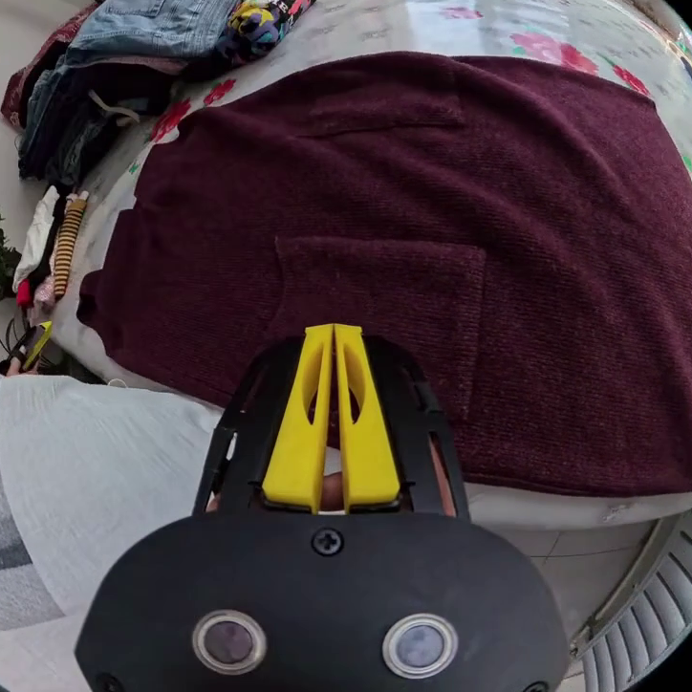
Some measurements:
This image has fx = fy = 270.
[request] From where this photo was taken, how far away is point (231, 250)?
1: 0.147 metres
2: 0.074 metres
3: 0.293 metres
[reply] 3: 0.293 metres
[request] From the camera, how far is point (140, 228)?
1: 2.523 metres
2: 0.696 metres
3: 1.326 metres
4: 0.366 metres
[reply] 4: 0.366 metres
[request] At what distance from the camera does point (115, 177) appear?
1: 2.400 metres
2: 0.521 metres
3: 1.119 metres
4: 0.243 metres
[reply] 2: 0.521 metres
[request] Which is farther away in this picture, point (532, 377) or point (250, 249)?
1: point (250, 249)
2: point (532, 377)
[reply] 1: point (250, 249)
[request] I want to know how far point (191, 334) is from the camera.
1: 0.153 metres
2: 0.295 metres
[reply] 2: 0.295 metres
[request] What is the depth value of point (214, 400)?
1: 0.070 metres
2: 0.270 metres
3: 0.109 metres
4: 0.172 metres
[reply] 2: 0.270 metres
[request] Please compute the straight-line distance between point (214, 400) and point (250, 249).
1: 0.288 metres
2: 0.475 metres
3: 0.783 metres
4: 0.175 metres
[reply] 4: 0.175 metres
